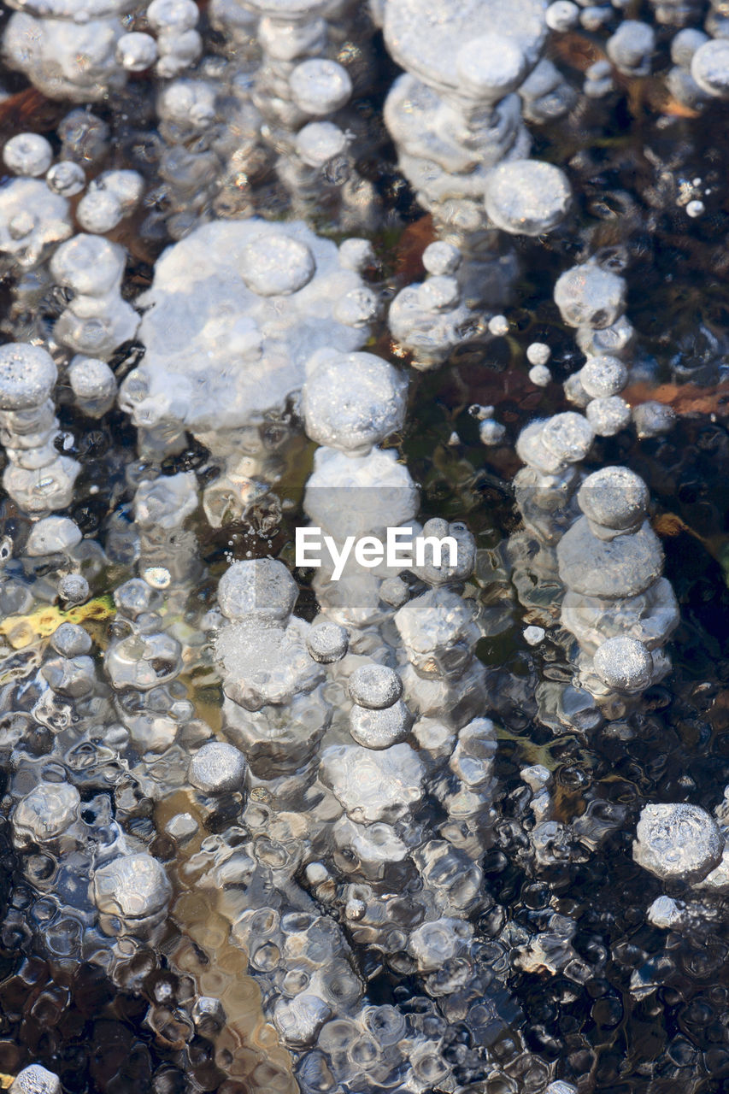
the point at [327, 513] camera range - 55 centimeters.
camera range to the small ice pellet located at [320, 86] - 55 centimeters.
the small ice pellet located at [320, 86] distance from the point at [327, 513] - 16 centimeters.
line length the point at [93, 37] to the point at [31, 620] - 22 centimeters.
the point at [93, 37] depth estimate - 56 centimeters.
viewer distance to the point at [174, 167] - 56 centimeters.
